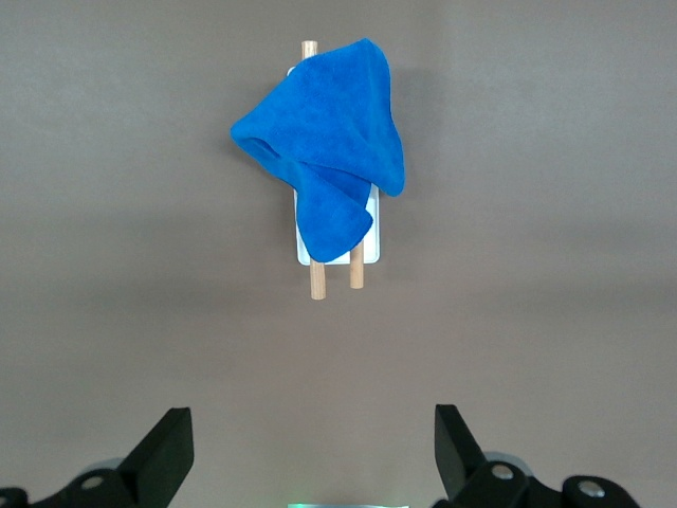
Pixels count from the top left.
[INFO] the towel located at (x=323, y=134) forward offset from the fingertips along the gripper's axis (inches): 8.2
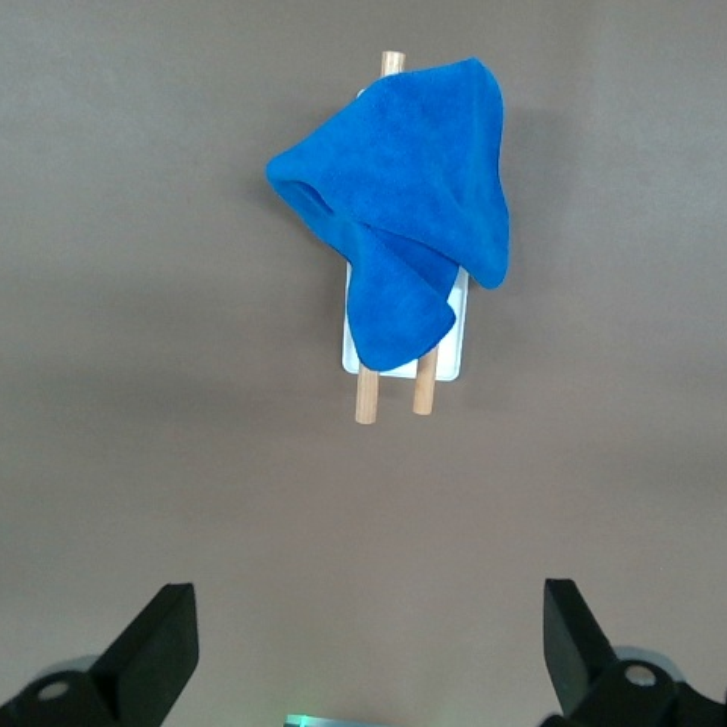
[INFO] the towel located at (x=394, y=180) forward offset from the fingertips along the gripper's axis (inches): 8.1
